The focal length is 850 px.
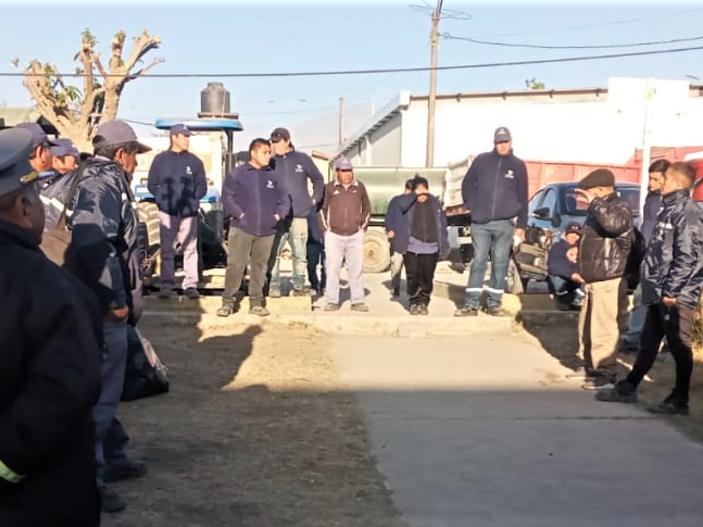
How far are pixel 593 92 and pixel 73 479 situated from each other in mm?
34433

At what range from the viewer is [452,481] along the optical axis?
16.0 ft

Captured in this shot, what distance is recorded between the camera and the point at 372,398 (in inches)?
267

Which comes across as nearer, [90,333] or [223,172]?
[90,333]

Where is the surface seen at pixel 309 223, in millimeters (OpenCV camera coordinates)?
(-532, -503, 10676)

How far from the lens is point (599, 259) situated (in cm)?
693

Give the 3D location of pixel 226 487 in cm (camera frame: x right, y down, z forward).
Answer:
(-70, 125, 476)

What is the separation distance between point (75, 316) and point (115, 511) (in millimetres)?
2588

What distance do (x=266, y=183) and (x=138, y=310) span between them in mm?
4356

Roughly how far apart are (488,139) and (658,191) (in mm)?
26619

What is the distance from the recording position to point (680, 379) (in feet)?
21.0

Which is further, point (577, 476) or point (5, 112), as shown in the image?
point (5, 112)

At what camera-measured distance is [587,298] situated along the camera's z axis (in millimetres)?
7278

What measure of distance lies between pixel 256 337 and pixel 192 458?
151 inches

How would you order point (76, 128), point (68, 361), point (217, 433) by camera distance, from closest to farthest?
1. point (68, 361)
2. point (217, 433)
3. point (76, 128)

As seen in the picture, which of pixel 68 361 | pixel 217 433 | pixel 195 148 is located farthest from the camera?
pixel 195 148

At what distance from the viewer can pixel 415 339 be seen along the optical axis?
9.43 meters

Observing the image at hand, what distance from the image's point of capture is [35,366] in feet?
6.58

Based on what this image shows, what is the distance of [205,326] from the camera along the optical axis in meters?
9.46

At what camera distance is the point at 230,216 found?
9.25 metres

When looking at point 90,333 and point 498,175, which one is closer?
point 90,333

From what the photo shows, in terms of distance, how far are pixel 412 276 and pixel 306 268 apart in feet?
6.08

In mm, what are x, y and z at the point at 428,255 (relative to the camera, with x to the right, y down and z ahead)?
(898, -89, 10000)
